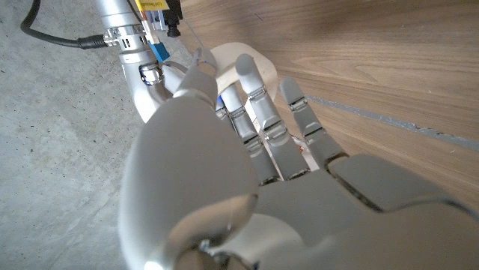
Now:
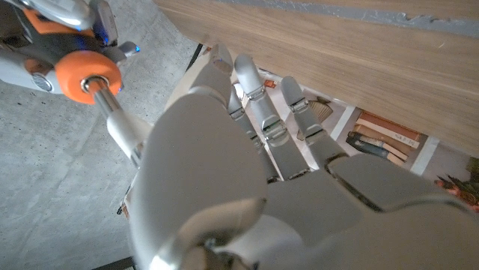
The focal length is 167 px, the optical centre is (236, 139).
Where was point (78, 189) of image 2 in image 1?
[110, 219]
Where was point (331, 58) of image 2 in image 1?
[354, 140]
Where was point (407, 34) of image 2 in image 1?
[419, 137]
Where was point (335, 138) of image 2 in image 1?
hidden
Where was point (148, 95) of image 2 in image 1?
hidden
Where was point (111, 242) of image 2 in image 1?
out of view
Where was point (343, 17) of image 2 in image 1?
[362, 115]
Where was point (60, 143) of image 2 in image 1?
[110, 175]
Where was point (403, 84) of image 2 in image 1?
[426, 173]
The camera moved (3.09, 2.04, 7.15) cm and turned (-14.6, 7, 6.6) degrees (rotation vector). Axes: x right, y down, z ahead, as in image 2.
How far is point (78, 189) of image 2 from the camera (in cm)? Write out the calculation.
Match in image 1: (110, 219)
Lens distortion: small, but non-square pixels can throw off triangulation
Estimated depth ≈ 86.2 cm
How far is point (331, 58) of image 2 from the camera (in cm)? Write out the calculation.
Match in image 1: (354, 140)
Lens distortion: small, but non-square pixels can throw off triangulation
Estimated depth ≈ 35.6 cm
